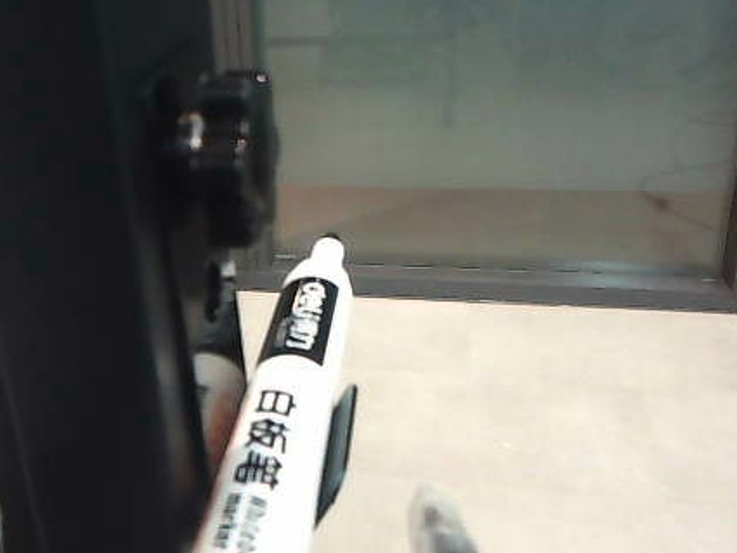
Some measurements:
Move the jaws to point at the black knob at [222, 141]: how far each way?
Lining the jaws up with the black knob at [222, 141] requires a translation of 0.0 inches right and 1.5 inches up.
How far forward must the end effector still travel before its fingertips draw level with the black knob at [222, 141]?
To be level with the black knob at [222, 141], the gripper must still advance 1.1 inches.
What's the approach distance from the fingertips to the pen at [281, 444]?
Counting only the direction the gripper points, the pen at [281, 444] is ahead of the jaw tips by 0.9 inches.
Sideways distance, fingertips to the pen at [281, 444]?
Relative to the jaws, the side-to-side position of the pen at [281, 444] is 0.3 inches right.
